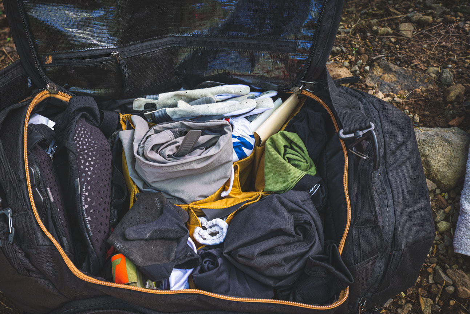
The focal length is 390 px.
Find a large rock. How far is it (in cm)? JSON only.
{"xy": [397, 78], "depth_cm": 83.2}
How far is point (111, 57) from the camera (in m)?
0.660
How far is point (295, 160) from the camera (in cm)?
64.1
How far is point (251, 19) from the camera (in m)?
0.650
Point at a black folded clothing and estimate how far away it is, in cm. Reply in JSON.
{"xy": [275, 237], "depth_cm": 56.5}
